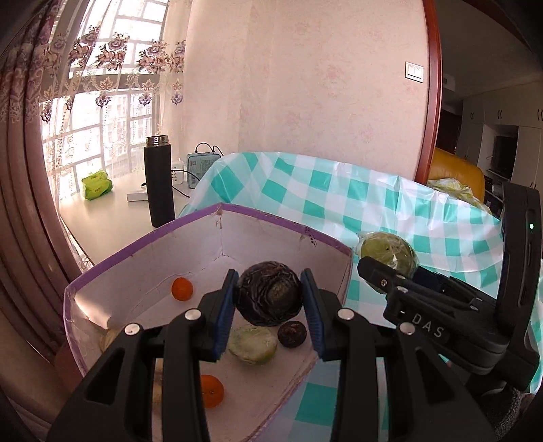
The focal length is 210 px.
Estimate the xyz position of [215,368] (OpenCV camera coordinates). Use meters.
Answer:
(-0.072, 0.189, 0.220)

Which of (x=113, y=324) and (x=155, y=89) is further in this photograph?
(x=155, y=89)

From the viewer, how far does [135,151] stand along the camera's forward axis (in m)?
1.015

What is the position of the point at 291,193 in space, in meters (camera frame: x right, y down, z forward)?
(0.054, -0.080, 0.549)

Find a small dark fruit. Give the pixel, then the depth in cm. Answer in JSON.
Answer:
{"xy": [292, 334], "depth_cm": 25.5}

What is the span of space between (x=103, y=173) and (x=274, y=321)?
0.905 m

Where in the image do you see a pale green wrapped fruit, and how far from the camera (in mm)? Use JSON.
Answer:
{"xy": [252, 344], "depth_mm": 225}

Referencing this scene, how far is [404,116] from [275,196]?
0.747 meters

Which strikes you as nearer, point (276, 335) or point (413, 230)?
point (276, 335)

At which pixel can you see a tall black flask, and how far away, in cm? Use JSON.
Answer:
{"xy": [158, 182], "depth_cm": 42.5}

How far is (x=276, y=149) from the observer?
1055 mm

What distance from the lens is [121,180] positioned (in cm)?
79.0

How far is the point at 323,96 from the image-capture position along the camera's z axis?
0.838 meters

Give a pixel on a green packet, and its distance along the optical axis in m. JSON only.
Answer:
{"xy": [97, 184], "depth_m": 0.602}

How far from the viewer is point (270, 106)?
38.05 inches

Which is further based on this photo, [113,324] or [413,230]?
[413,230]

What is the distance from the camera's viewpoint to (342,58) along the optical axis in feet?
2.335

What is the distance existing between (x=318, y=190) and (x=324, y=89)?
595mm

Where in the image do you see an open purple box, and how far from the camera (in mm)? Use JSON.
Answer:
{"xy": [217, 213], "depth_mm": 371}

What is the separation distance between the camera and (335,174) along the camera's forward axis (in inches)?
23.16

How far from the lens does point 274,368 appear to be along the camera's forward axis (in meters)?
0.228

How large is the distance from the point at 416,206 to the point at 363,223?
189mm
